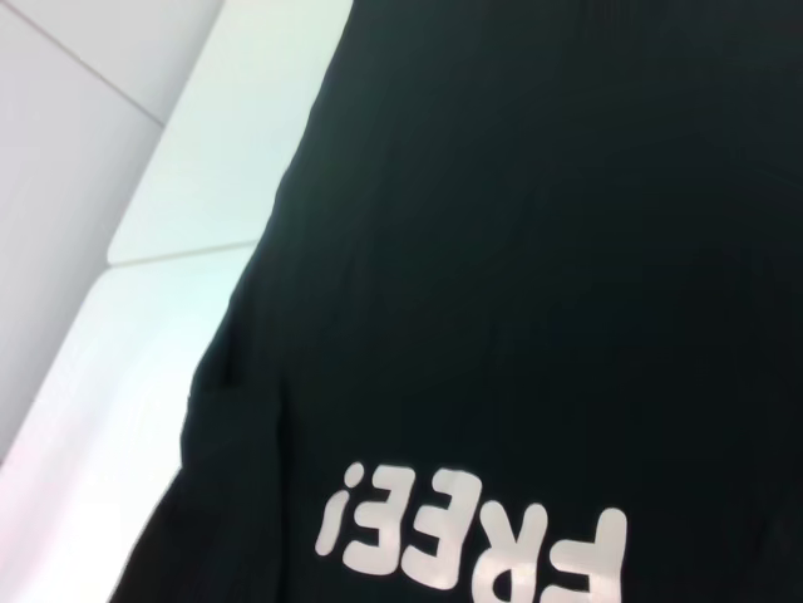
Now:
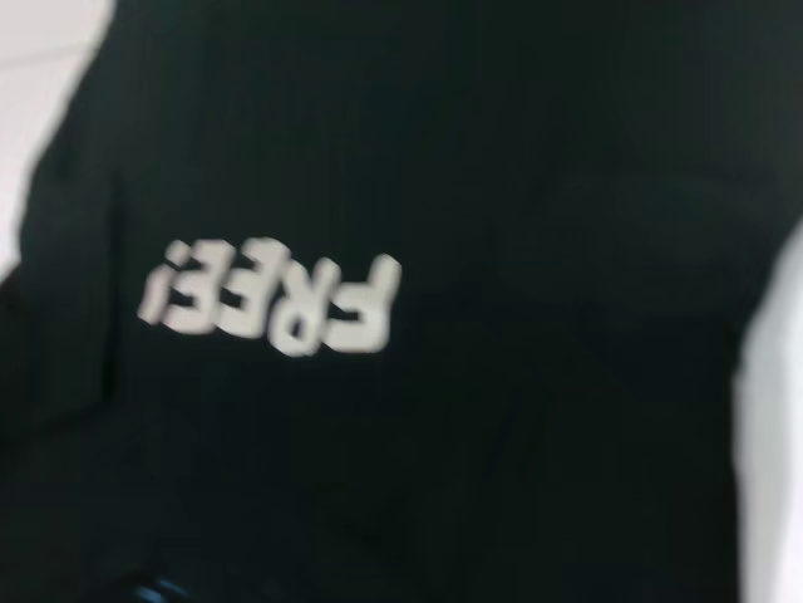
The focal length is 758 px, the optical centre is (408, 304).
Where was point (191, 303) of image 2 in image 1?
[373, 539]
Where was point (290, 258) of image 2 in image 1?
[489, 497]
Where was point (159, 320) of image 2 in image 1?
[337, 556]
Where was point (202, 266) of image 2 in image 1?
[385, 497]
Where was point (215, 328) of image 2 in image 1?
[402, 573]
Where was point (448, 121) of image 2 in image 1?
[677, 351]
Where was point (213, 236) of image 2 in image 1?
[397, 462]
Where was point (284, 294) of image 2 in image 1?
[485, 542]
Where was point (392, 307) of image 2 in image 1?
[629, 577]
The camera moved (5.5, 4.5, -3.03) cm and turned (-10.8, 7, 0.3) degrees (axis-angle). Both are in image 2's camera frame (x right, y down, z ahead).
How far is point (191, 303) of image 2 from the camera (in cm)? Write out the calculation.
Match in image 1: (373, 539)
Lens distortion: small
Corrected for the turn = (373, 539) rotated by (10.8, -7, -0.3) degrees = (283, 392)
Parallax in x = 283 - 191 = 92 px
Pixels from centre = 283 - 408 = -125 px
Depth = (focal length * move right - pixels from centre * move ahead) / parallax = (758 * 5.5 - (-125) * (-3.03)) / 92 = (4169 - 378.75) / 92 = 3790.25 / 92 = 41.2 cm
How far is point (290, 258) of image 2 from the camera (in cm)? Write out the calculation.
Match in image 1: (489, 497)
Lens distortion: small
Corrected for the turn = (489, 497) rotated by (10.8, -7, -0.3) degrees = (395, 349)
Parallax in x = 395 - 290 = 105 px
Pixels from centre = 395 - 408 = -13 px
Depth = (focal length * move right - pixels from centre * move ahead) / parallax = (758 * 5.5 - (-13) * (-3.03)) / 105 = (4169 - 39.39) / 105 = 4129.61 / 105 = 39.3 cm
